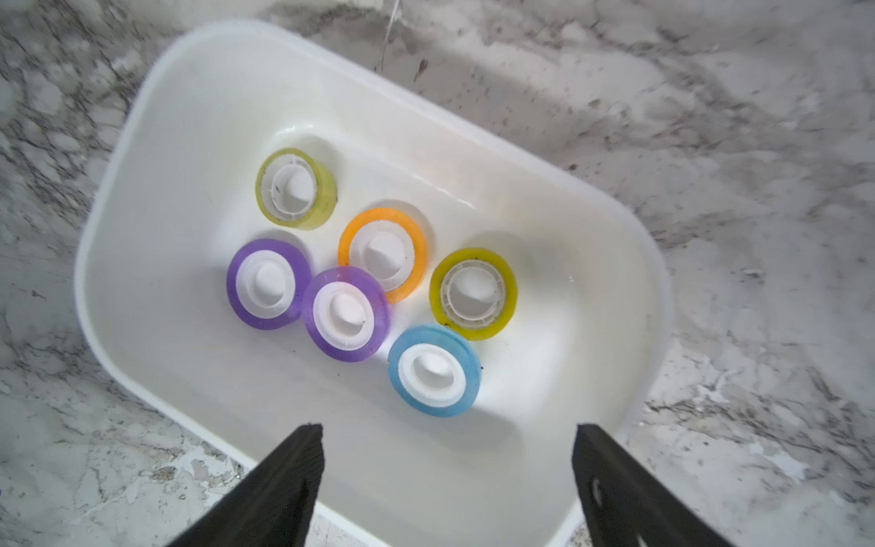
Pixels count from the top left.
Is the purple tape roll at (x=269, y=278) leftwards compared to the claw?
(A) Yes
(B) No
Answer: A
The purple tape roll at (x=269, y=278): still ahead of the fingertips after they advance 50 millimeters in the direction they face?
(A) No
(B) Yes
Answer: B
How far do I shift left or right to line up with the blue roll at (x=433, y=358)? [millimetres] A rough figure will do.
Answer: 5 millimeters to the left.
